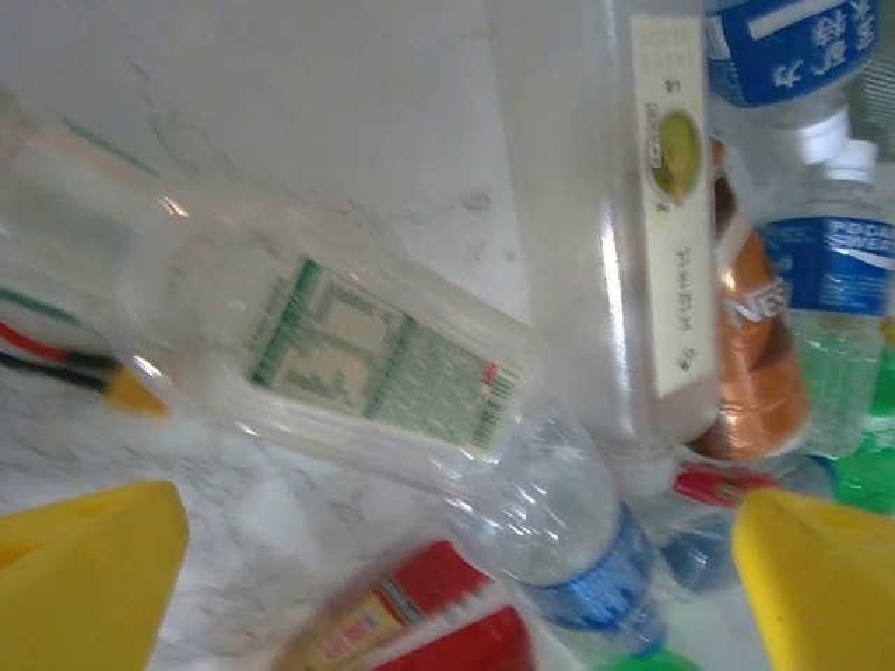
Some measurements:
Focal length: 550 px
If this scene were split into depth-ordered layers for compositing, would the layer for the Pocari Sweat bottle located at x=828, y=236 sit above the layer for the green-tea label located at x=327, y=345? no
To push the green-tea label located at x=327, y=345 away from the Pocari Sweat bottle located at x=828, y=236, should I put my hand on the left or right side of the green-tea label located at x=327, y=345, as seen from the camera? right
Which direction, right or left, do you sweep the Pocari Sweat bottle located at x=828, y=236 to get it closer to the gripper, as the camera sees it? left
Turn the image a quarter turn anticlockwise: which of the green-tea label located at x=327, y=345 or the Pocari Sweat bottle located at x=828, y=236 is then nearer the right-hand edge? the green-tea label
